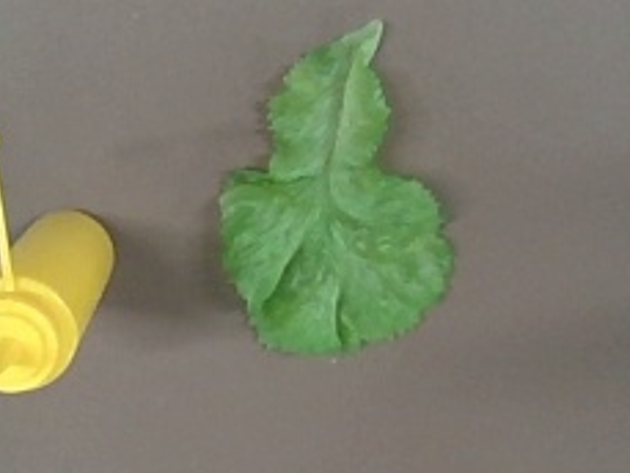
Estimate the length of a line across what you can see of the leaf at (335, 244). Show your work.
Physical size ≈ 14.0 cm
Edges: (283, 83), (367, 342)
Apparent size = √((367 - 283)² + (342 - 83)²) = 272 px
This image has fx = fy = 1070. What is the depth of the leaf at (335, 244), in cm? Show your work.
Depth = focal length × physical size / apparent size = 1070 × 14.0 / 272 = 55.1 cm
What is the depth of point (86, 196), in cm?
54.5
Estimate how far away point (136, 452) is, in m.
0.582
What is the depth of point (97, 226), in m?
0.536
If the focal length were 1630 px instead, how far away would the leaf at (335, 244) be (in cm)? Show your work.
Depth = focal length × physical size / apparent size = 1630 × 14.0 / 272 = 83.9 cm
